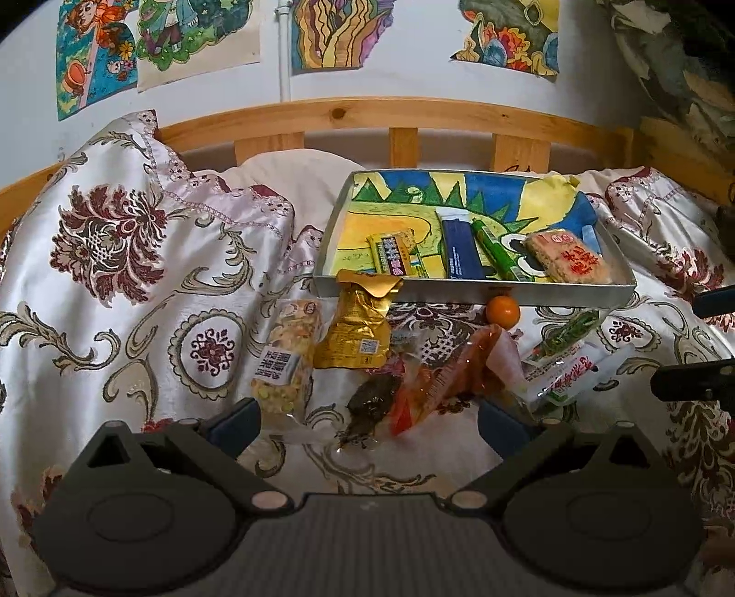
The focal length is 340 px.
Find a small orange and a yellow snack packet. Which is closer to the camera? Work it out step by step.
Small orange: at (504, 312), depth ≈ 30.3 cm
Yellow snack packet: at (358, 336), depth ≈ 27.4 cm
Compare the depths: 27.4 < 30.3
Closer to the camera: yellow snack packet
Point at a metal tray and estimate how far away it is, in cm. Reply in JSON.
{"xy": [613, 295], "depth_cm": 29.6}
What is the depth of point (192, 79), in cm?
45.2
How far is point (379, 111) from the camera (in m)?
0.48
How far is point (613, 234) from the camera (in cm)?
37.5
